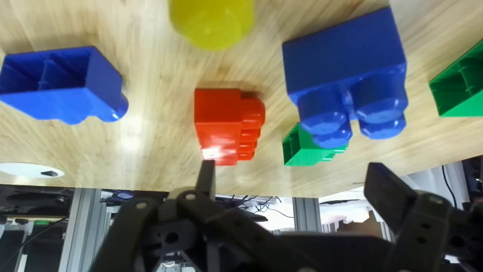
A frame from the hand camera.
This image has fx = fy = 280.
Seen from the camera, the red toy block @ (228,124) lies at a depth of 218 millimeters.
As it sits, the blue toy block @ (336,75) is 61 millimeters tall.
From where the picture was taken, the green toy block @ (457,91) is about 203 millimeters away.
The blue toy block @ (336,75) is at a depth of 151 millimeters.
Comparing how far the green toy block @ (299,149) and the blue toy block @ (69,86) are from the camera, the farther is the green toy block.
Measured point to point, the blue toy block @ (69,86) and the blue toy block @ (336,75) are 172 millimeters apart.
